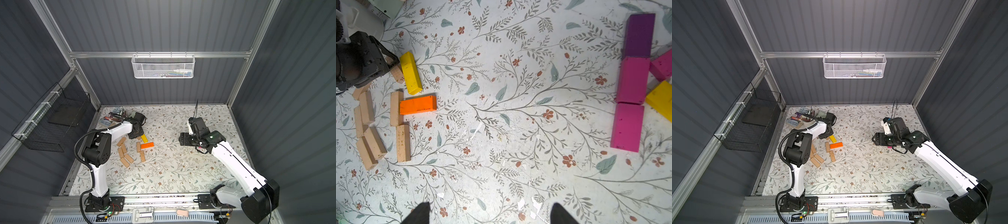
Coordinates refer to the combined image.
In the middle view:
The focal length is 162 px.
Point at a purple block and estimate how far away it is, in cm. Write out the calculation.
Position in the image: (639, 34)
Edge pixels: (636, 57), (641, 13)
Apparent span = sqrt((641 - 636)^2 + (57 - 13)^2) = 44 px
Actual span ≈ 6.0 cm
Distance from the camera = focal length * actual span / apparent span = 162 * 6.0 / 44 = 22.1 cm
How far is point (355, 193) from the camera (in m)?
0.410
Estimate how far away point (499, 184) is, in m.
0.290
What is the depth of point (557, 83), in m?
0.273
